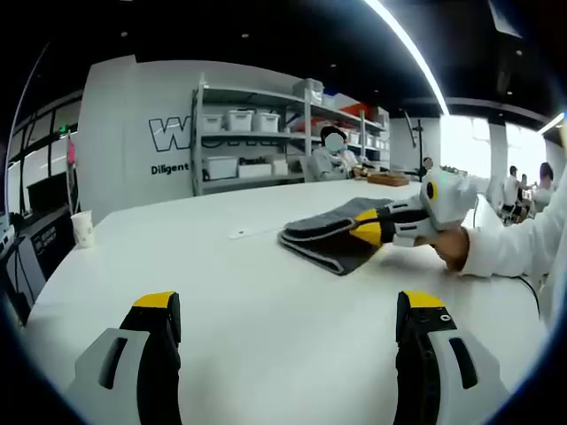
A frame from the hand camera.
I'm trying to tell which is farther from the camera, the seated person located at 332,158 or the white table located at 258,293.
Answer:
The seated person.
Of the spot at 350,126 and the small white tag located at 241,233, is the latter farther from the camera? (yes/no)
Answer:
No.
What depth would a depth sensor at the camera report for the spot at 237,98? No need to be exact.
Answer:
Roughly 2154mm.
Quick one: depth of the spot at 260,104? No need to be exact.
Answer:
Roughly 2563mm.
